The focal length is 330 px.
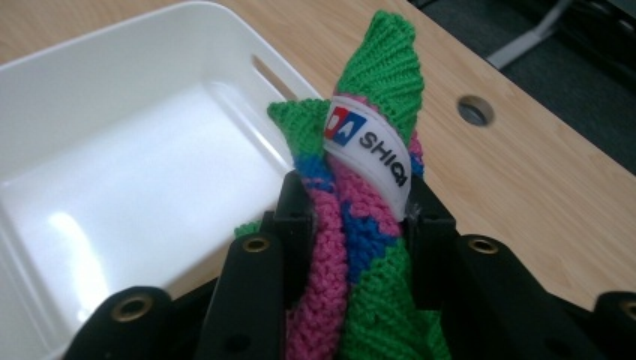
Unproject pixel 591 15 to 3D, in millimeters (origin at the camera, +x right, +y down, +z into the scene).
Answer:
(1142, -683, 1351)

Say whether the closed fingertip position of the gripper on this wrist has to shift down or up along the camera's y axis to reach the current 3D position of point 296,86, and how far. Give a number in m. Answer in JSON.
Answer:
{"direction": "up", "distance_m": 0.086}

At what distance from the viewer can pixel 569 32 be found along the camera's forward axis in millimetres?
1428

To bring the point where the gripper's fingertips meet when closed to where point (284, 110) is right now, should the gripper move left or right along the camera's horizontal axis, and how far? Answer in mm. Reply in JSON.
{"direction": "left", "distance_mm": 21}

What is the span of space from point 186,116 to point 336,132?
0.980 feet

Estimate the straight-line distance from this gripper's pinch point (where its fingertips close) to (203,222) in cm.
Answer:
21.9

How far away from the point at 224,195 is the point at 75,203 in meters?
0.129

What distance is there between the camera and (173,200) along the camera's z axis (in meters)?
0.303

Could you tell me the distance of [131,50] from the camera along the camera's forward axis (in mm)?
287

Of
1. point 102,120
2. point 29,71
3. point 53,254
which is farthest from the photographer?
point 102,120

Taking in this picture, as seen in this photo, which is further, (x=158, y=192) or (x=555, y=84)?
(x=555, y=84)

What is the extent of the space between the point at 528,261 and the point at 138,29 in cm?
42.5

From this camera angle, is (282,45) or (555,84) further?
(555,84)

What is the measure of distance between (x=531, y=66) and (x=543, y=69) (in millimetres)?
54

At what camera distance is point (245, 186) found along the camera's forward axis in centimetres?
31.8

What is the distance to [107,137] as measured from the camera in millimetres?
321

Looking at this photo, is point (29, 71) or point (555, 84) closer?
point (29, 71)

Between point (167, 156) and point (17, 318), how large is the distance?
0.545 feet

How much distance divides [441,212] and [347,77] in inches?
1.74

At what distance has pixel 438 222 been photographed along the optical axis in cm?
7.4

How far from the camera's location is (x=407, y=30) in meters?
0.091

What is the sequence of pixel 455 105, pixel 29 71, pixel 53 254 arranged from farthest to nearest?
pixel 455 105 → pixel 53 254 → pixel 29 71

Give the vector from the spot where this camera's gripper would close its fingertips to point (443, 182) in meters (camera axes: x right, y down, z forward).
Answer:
(0.127, -0.004, 0.239)

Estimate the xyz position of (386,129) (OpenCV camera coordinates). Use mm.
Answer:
(18, -13, 84)

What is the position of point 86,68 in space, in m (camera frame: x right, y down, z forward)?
(-0.194, -0.094, 0.272)

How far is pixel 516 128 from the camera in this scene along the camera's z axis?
15.78 inches

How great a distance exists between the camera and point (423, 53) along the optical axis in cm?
43.9
